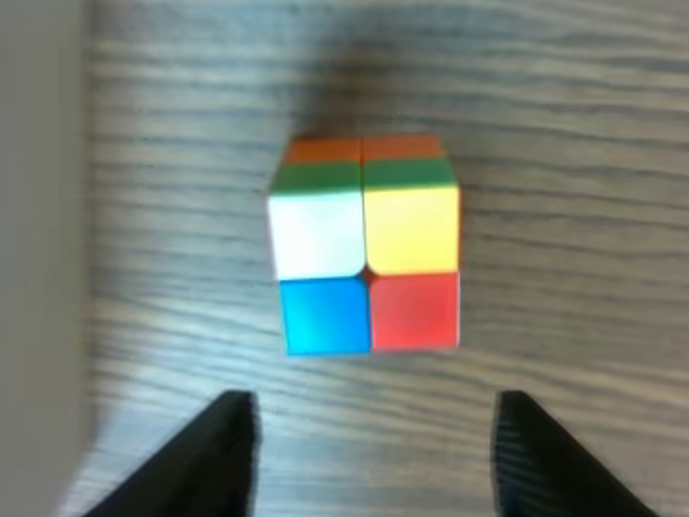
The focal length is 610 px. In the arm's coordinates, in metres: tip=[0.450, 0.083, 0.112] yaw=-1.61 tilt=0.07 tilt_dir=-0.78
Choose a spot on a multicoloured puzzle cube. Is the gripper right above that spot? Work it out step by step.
Multicoloured puzzle cube: pixel (363, 192)
Where the gripper would land: (353, 238)
Gap right in the picture ≈ 0.002 m
Gap up in the picture ≈ 0.013 m
Picture right, in the arm's axes = (cos(yaw), sin(yaw)) = (cos(-1.61), sin(-1.61)) = (-0.039, -0.999)
Picture up, in the arm's axes = (-sin(yaw), cos(yaw)) = (0.999, -0.039)
Move = gap right × picture right + gap up × picture up = 0.002 × (-0.039, -0.999) + 0.013 × (0.999, -0.039) = (0.013, -0.003) m
Goal = tip + move = (0.450, 0.083) + (0.013, -0.003) = (0.463, 0.080) m
Distance to move = √(0.013² + (-0.003)²) = 0.013 m
Lined up (within 0.02 m)? 0.013 < 0.02, so yes
